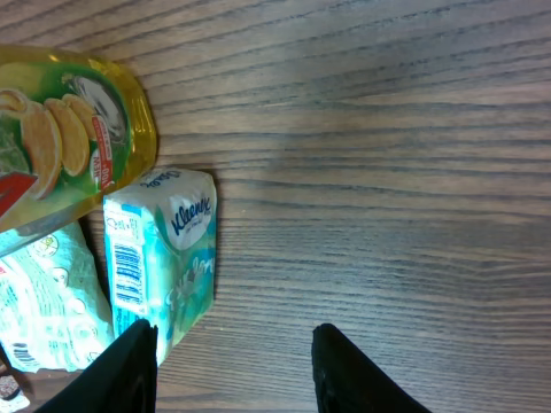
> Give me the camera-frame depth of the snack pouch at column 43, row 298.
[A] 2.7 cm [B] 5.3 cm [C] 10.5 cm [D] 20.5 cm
D
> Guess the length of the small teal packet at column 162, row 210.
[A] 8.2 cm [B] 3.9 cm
A
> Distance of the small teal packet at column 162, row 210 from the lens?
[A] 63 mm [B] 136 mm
B
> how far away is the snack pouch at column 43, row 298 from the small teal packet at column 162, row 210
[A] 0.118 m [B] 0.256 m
A
